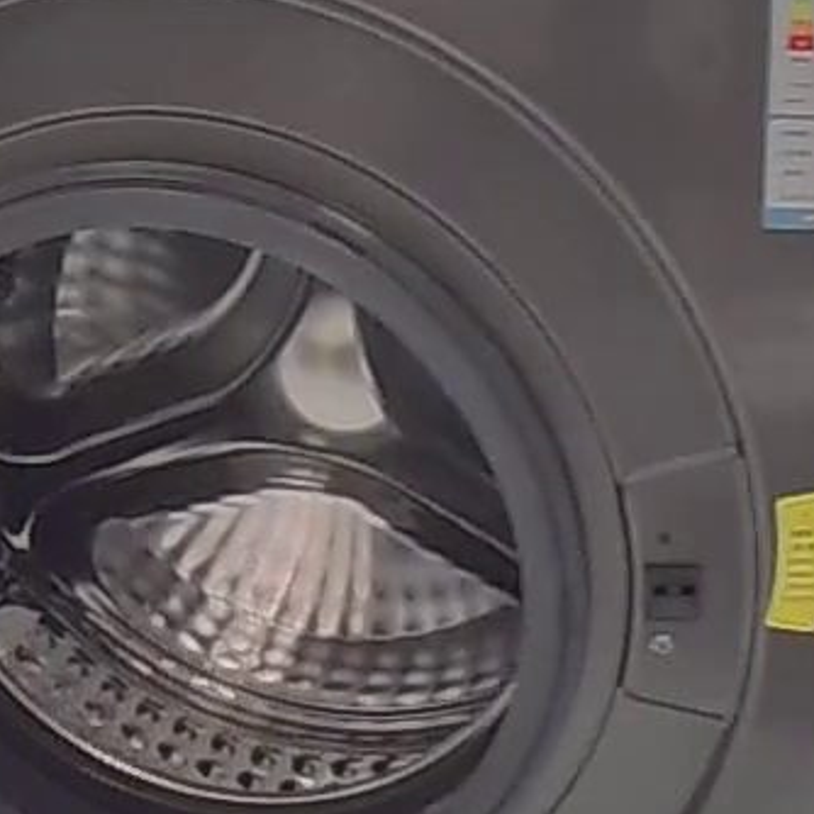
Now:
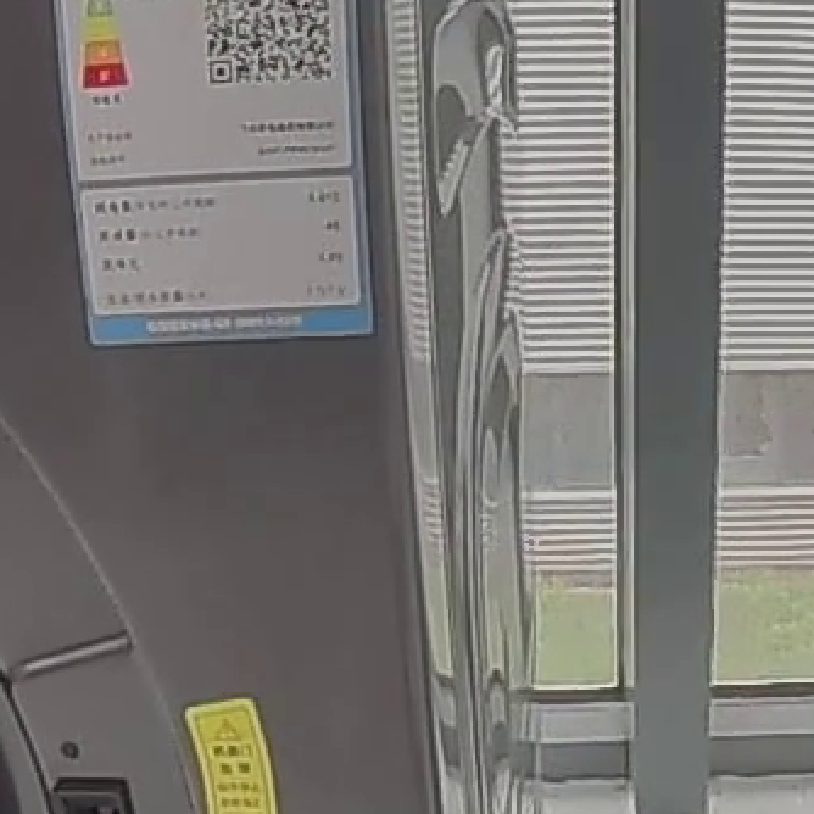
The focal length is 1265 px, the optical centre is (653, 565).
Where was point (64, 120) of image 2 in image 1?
[768, 70]
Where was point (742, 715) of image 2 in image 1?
out of view
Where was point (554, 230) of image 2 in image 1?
hidden
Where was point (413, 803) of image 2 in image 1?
out of view
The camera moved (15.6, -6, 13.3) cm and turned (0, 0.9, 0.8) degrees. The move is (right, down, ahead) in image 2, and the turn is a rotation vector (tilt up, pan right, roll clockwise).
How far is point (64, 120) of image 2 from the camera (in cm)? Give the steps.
Match in image 1: (768, 70)
Lens distortion: too large to triangulate
Depth by eye ≈ 25.4 cm
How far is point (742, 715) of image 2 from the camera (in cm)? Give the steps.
Match in image 1: out of view, so can't triangulate
Depth by eye ≈ 119.7 cm
